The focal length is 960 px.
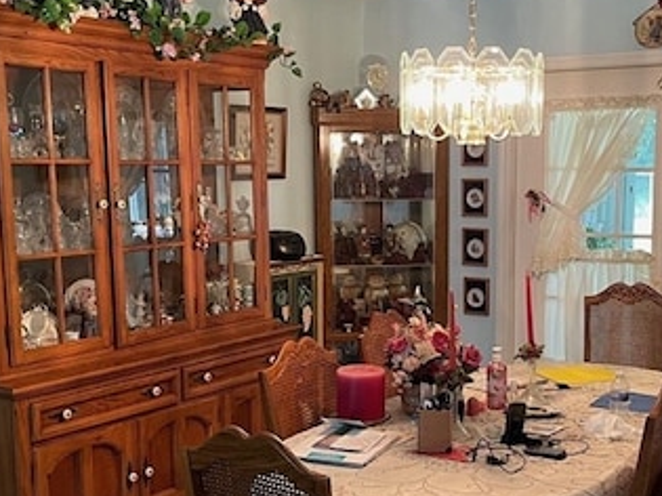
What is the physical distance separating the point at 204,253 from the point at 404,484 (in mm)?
1725

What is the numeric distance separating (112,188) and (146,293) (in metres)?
0.42

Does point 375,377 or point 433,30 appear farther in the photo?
point 433,30

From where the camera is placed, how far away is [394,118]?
472 cm

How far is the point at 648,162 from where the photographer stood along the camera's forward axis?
431 cm

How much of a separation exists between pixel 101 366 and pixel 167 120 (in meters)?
0.94

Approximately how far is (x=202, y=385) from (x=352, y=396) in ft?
3.28

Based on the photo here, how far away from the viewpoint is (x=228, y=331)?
3.81 m

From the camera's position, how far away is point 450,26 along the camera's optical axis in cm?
485

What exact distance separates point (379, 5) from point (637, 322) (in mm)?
2190

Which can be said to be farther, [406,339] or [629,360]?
[629,360]

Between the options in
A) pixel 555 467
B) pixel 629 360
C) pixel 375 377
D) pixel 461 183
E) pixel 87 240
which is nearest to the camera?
pixel 555 467

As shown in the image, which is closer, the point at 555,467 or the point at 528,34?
the point at 555,467

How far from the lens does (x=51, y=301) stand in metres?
3.26

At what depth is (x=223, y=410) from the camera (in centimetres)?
371

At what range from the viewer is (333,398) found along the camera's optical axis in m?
3.03

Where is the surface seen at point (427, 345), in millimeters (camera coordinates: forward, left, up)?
(2627, -268, -270)

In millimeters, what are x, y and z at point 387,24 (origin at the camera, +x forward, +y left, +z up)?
(5062, -302, 1159)

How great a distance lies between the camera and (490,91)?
2.84 metres

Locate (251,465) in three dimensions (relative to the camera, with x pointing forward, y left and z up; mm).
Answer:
(1867, 153, -423)

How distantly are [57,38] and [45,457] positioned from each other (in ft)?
4.33

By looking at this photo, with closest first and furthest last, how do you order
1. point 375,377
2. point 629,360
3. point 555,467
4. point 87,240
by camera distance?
point 555,467 < point 375,377 < point 87,240 < point 629,360

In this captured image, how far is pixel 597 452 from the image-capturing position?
2436mm
